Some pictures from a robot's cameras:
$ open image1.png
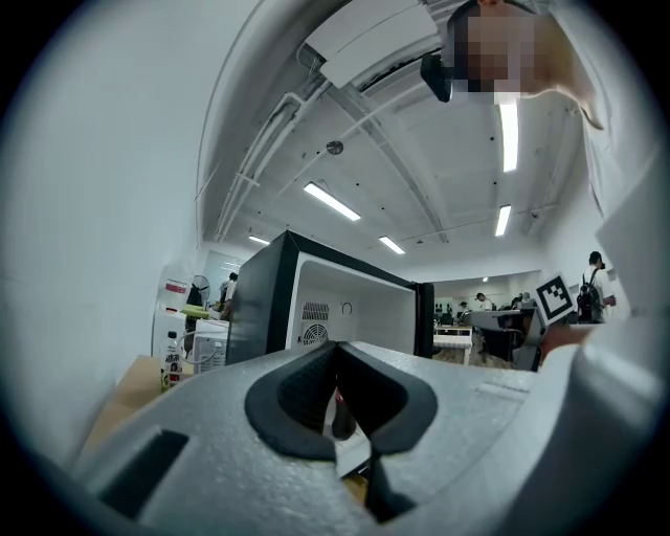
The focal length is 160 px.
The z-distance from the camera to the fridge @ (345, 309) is 0.52 meters.
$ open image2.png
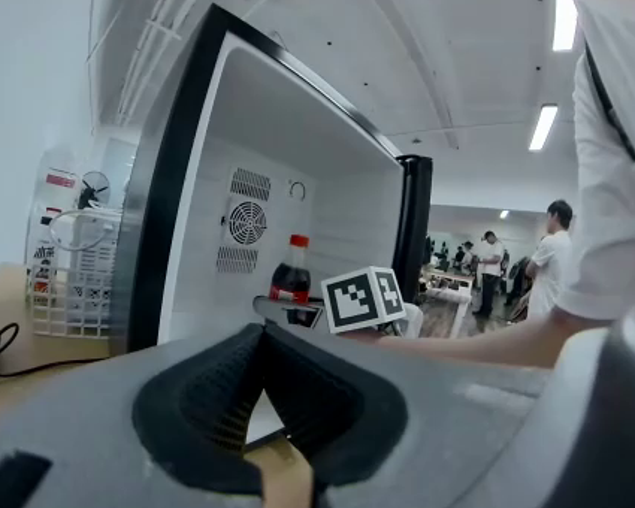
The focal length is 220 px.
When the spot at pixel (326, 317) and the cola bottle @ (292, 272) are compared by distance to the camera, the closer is the spot at pixel (326, 317).
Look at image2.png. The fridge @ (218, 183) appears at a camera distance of 0.35 meters.
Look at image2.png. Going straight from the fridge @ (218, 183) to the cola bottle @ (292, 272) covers 0.20 meters.
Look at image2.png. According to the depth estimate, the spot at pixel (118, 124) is 3.09 meters from the camera.
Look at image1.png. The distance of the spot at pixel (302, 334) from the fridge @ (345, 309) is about 0.18 meters.
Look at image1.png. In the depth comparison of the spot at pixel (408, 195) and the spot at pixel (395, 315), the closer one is the spot at pixel (395, 315).
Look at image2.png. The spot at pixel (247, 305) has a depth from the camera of 0.45 meters.
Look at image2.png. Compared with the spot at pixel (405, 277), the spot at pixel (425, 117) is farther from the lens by 3.34 meters.
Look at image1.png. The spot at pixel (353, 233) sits 5.17 meters from the camera.
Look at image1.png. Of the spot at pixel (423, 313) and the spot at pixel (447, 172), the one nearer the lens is the spot at pixel (423, 313).
